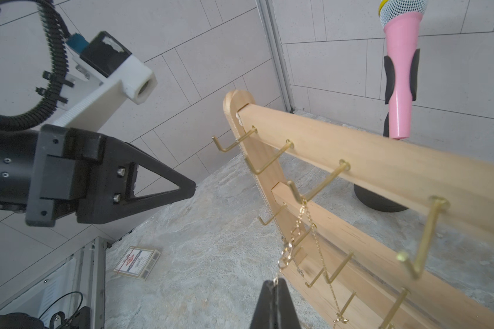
Input: Give the horizontal offset in the image from the fingertips to the pink microphone. Report lengths in cm. Digits only. Positive means right.
Output: 14.5
Input: What translation, sideways and vertical only, points the jaws at the hook at (429,227) (cm)? Digits only. Use signs: + is right and down.
Output: 5.5, -4.1
Input: How far must the end effector move forward until its tips are level with the pink microphone (cm)? Digits only.
Output: 21.9
